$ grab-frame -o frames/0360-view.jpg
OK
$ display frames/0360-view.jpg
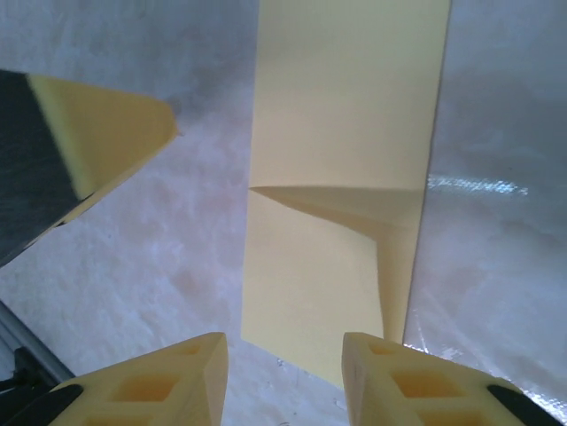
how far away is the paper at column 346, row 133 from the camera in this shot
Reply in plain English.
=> Maybe 160 millimetres.
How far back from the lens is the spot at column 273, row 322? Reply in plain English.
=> 197 millimetres.
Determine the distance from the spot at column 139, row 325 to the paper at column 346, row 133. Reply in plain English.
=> They're about 231 millimetres apart.
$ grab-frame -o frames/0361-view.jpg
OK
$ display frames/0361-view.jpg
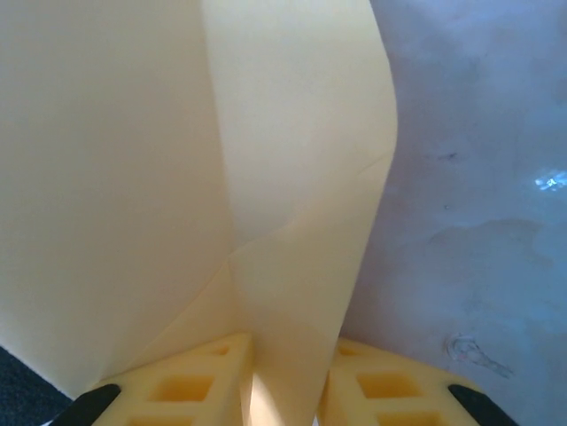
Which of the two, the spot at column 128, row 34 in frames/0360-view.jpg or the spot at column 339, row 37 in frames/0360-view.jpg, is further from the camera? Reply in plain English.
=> Farther: the spot at column 128, row 34 in frames/0360-view.jpg
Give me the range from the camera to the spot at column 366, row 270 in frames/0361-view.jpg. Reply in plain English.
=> About 83 millimetres from the camera.
